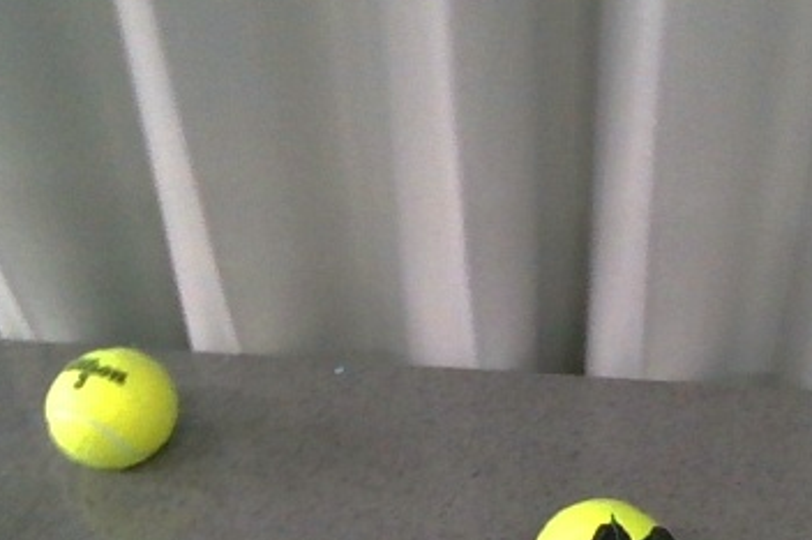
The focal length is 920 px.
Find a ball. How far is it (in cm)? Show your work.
Location: (114, 402)
Opposite edges: (66, 454), (157, 362)
Size in pixels = √((157 − 66)² + (454 − 362)²) = 129 px
Real size ≈ 7.0 cm
Depth = focal length × real size ÷ size in pixels = 920 × 7.0 ÷ 129 = 49.9 cm
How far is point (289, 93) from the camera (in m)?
0.561
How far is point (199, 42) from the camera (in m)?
0.523
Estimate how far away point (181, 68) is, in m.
0.526
